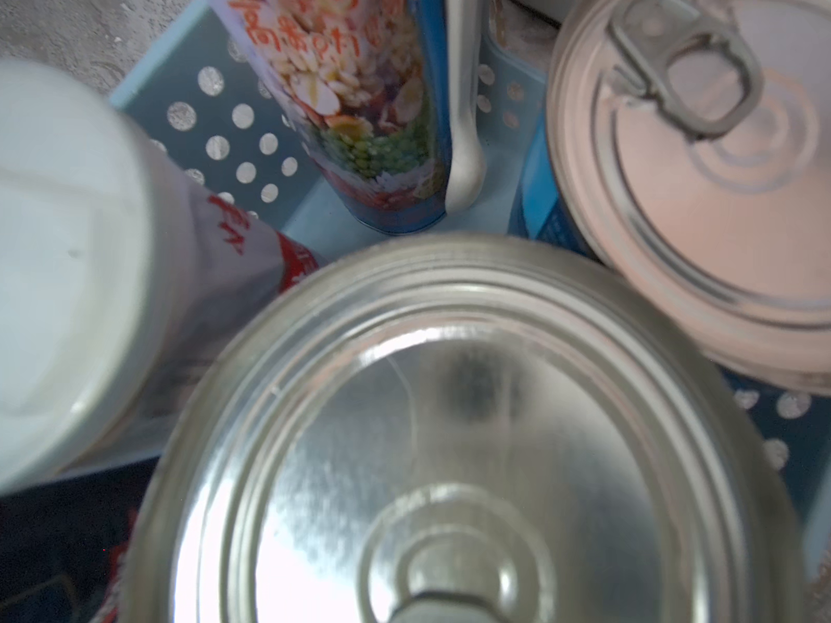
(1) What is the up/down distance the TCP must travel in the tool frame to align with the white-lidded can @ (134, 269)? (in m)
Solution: Up 0.070 metres
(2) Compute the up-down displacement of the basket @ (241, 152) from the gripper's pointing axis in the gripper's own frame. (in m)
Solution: Up 0.077 metres
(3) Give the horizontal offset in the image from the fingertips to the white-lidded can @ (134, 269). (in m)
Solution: Left 0.049 metres
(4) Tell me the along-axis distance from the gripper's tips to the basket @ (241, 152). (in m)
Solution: About 0.084 metres
